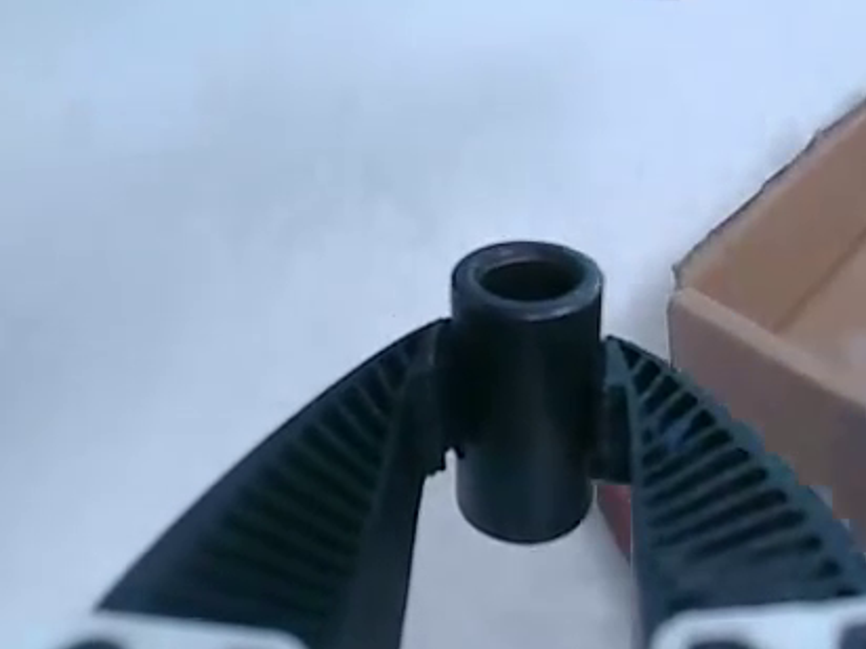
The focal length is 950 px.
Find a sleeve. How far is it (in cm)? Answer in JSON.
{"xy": [526, 437], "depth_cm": 11.9}
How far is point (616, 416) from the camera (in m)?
0.12
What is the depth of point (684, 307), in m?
0.17
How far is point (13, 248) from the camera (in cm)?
27.3
